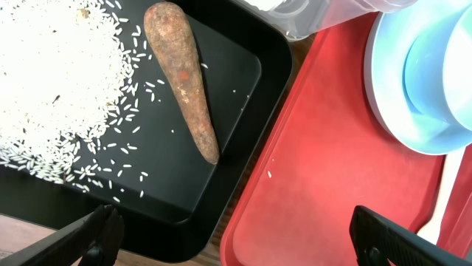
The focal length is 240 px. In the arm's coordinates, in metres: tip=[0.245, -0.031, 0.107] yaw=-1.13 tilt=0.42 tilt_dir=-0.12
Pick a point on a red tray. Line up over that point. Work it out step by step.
Red tray: pixel (338, 165)
Spot straight below the gripper: (204, 160)
Error right in the image ≈ 0.137 m
Error up in the image ≈ -0.013 m
Image right, in the arm's axes = (cos(yaw), sin(yaw)) = (cos(-1.13), sin(-1.13)) = (0.427, -0.904)
Image up, in the arm's axes = (-sin(yaw), cos(yaw)) = (0.904, 0.427)
Move = error right × image right + error up × image up = 0.137 × (0.427, -0.904) + (-0.013) × (0.904, 0.427) = (0.047, -0.129) m
Target = tip + move = (0.245, -0.031) + (0.047, -0.129) = (0.292, -0.160) m
Length of the move = √(0.047² + (-0.129)²) = 0.137 m
Lined up before moving (within 0.02 m)? 0.137 ≥ 0.02, so no
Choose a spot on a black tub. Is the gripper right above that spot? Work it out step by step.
Black tub: pixel (172, 217)
Spot straight below the gripper: (204, 160)
Error right in the image ≈ -0.027 m
Error up in the image ≈ -0.052 m
Image right, in the arm's axes = (cos(yaw), sin(yaw)) = (cos(-1.13), sin(-1.13)) = (0.427, -0.904)
Image up, in the arm's axes = (-sin(yaw), cos(yaw)) = (0.904, 0.427)
Move = error right × image right + error up × image up = -0.027 × (0.427, -0.904) + (-0.052) × (0.904, 0.427) = (-0.059, 0.002) m
Target = tip + move = (0.245, -0.031) + (-0.059, 0.002) = (0.186, -0.029) m
Length of the move = √((-0.059)² + 0.002²) = 0.059 m
Lined up (within 0.02 m)? 0.059 ≥ 0.02, so no
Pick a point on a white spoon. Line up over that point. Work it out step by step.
White spoon: pixel (430, 230)
Spot straight below the gripper: (204, 160)
Error right in the image ≈ 0.260 m
Error up in the image ≈ -0.093 m
Image right, in the arm's axes = (cos(yaw), sin(yaw)) = (cos(-1.13), sin(-1.13)) = (0.427, -0.904)
Image up, in the arm's axes = (-sin(yaw), cos(yaw)) = (0.904, 0.427)
Move = error right × image right + error up × image up = 0.260 × (0.427, -0.904) + (-0.093) × (0.904, 0.427) = (0.027, -0.275) m
Target = tip + move = (0.245, -0.031) + (0.027, -0.275) = (0.272, -0.306) m
Length of the move = √(0.027² + (-0.275)²) = 0.276 m
Lined up before moving (within 0.02 m)? 0.276 ≥ 0.02, so no
